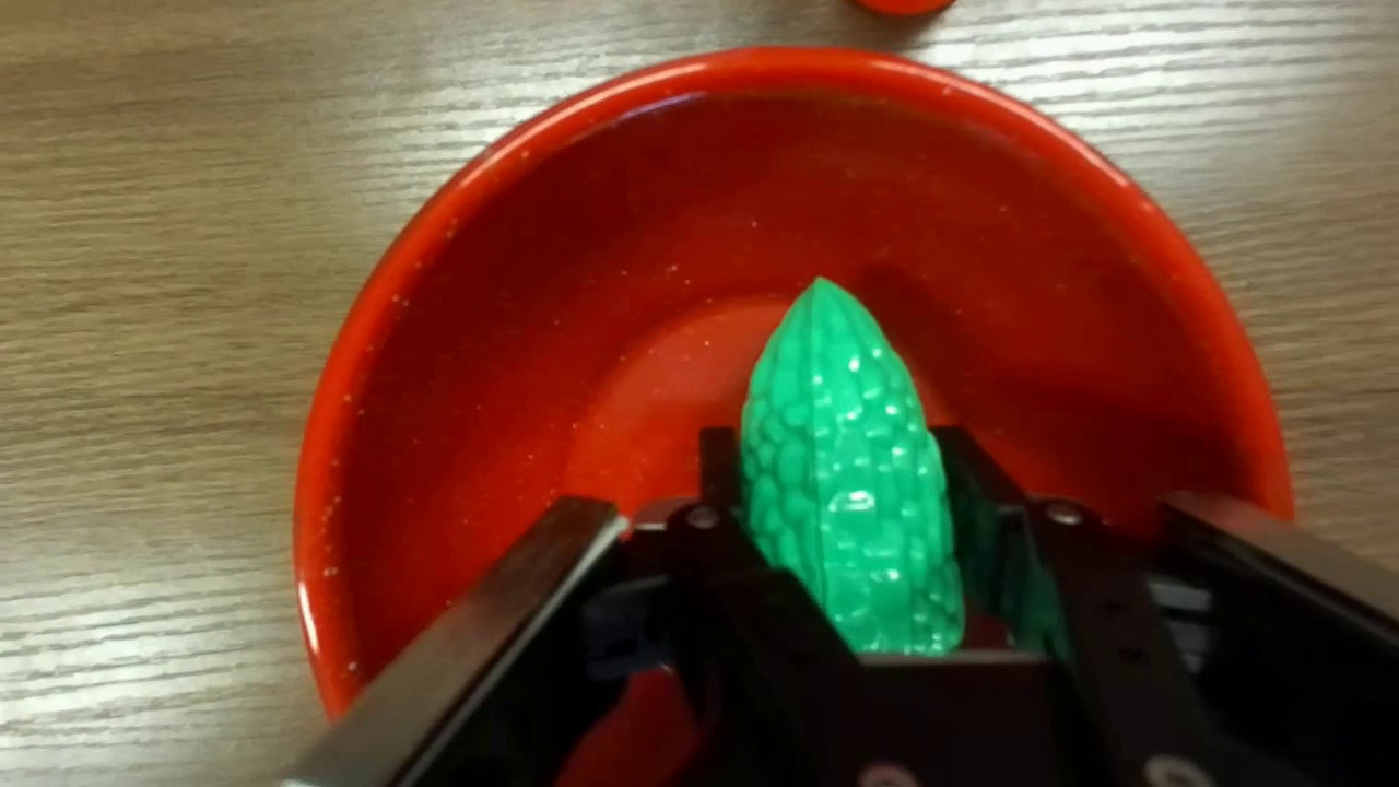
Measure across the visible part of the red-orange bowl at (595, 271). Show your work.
Physical size: about 15.0 cm
Opposite edges: (306, 429), (1190, 246)
Size in pixels = sqrt((1190 - 306)^2 + (429 - 246)^2) = 903 px
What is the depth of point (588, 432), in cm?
18.6
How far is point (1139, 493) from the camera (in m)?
0.14
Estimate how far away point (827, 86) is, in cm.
13.3
